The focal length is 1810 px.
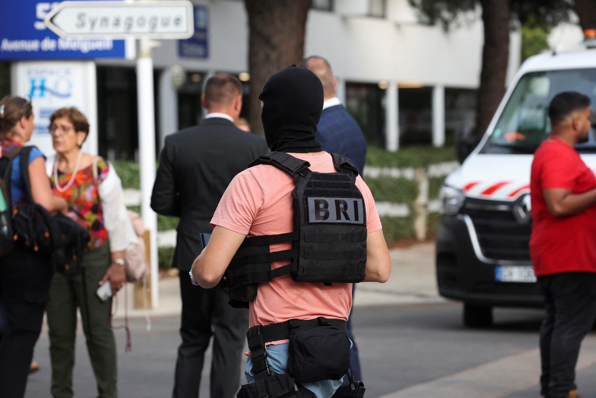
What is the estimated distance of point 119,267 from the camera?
10867 mm

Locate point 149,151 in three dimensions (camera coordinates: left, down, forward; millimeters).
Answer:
(1515, -479, 18500)

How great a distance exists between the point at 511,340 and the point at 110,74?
69.8ft

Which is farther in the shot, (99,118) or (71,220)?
(99,118)

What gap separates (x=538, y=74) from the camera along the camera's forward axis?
16.7 meters

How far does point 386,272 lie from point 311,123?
663 mm

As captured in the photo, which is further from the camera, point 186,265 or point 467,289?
point 467,289

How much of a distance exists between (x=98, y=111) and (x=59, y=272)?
2514 cm

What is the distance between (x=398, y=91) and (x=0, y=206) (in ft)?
143

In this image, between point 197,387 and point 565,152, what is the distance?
243 centimetres

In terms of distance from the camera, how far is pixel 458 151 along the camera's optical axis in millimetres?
16312

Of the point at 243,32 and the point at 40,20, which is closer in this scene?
the point at 40,20

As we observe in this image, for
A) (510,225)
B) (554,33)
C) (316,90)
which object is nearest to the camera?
(316,90)

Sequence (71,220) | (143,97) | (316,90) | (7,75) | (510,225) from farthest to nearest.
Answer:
(7,75), (143,97), (510,225), (71,220), (316,90)

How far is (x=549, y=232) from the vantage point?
10.4 meters

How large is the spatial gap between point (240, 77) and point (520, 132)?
24.9 meters

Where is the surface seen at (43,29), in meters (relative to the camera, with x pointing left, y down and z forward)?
(3.16, -2.09, 22.50)

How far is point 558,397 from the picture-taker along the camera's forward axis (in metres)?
10.1

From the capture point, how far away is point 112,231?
1077 cm

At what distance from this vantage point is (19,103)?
9937mm

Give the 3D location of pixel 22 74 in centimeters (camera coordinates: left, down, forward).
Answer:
(349, -158, 2302)

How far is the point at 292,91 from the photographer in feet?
19.7

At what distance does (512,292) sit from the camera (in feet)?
48.9
